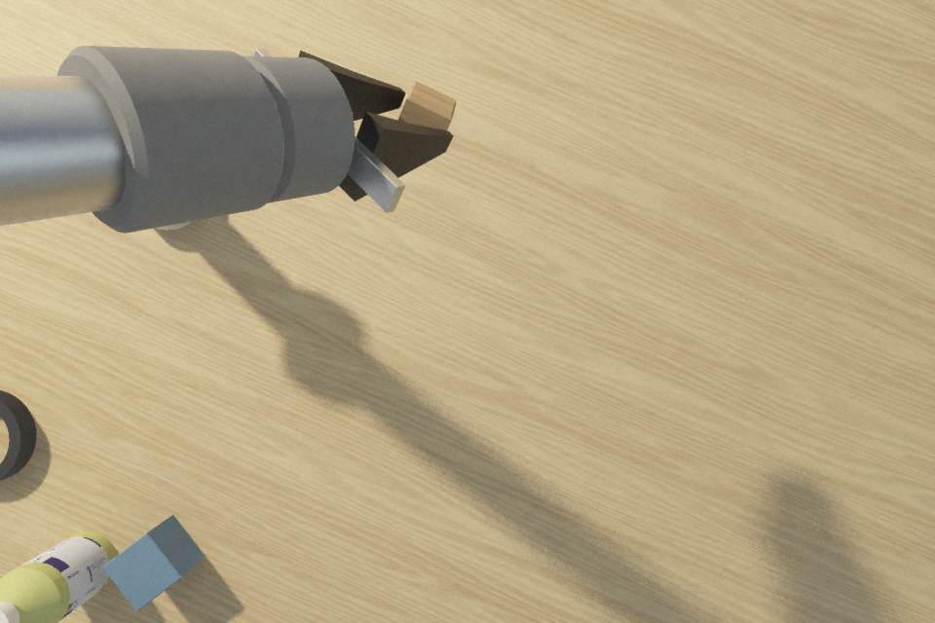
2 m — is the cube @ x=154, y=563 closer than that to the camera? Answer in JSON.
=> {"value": true}
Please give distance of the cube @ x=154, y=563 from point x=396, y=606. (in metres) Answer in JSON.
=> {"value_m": 0.250}
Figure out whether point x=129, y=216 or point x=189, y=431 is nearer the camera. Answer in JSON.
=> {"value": "point x=129, y=216"}
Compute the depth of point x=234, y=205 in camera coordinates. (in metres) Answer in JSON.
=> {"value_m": 0.247}
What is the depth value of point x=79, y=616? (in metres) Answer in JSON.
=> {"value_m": 0.673}
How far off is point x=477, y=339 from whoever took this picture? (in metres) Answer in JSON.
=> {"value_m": 0.672}
